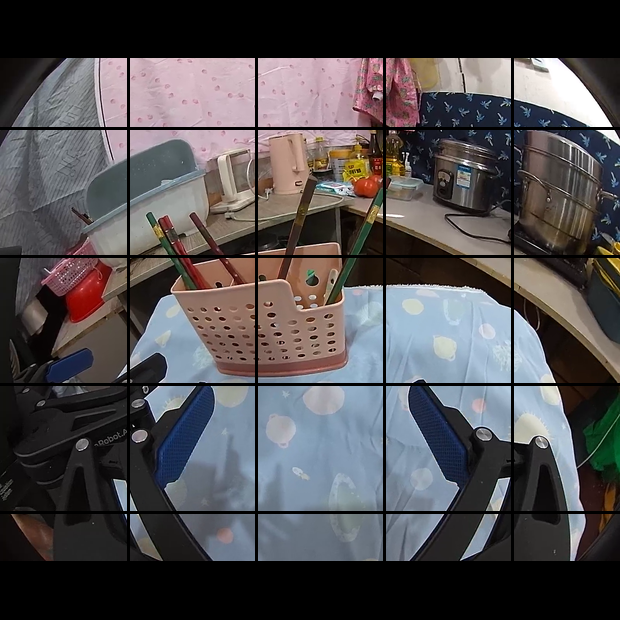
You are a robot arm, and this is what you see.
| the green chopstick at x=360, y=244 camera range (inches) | 9.2 |
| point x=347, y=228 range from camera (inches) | 35.7 |
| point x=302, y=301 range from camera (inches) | 12.1 |
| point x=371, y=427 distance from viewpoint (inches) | 9.4 |
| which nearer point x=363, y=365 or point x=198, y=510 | point x=198, y=510 |
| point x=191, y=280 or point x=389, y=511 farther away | point x=191, y=280 |
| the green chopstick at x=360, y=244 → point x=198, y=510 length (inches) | 13.4 |
